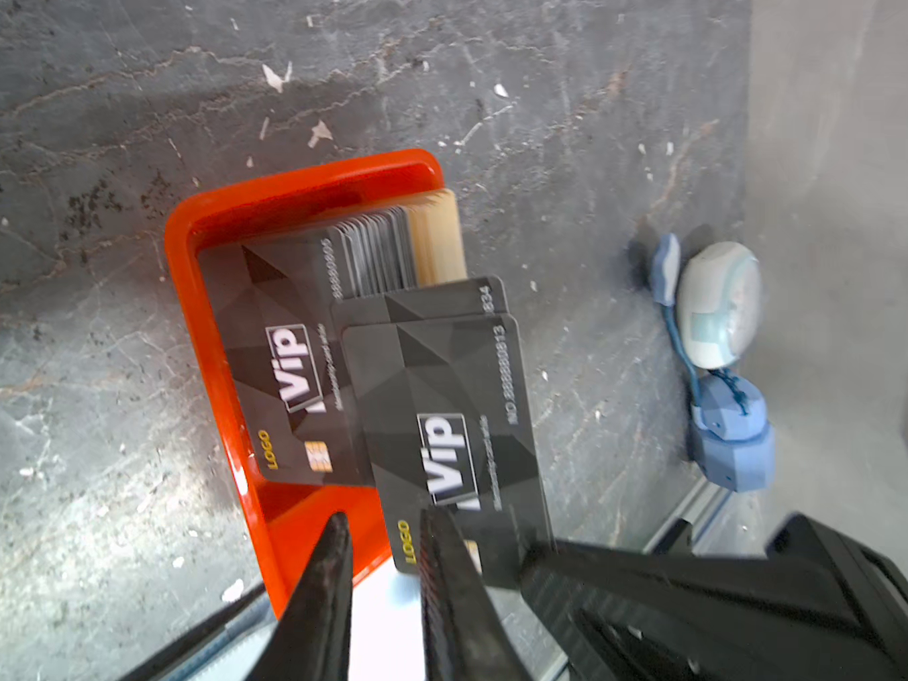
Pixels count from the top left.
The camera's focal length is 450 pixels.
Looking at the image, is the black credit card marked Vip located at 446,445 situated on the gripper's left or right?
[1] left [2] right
[2]
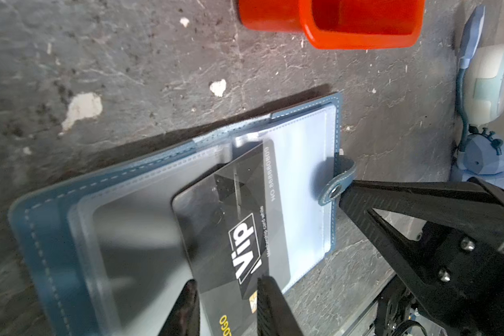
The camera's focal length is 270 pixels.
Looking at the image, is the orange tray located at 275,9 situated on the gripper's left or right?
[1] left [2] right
[2]
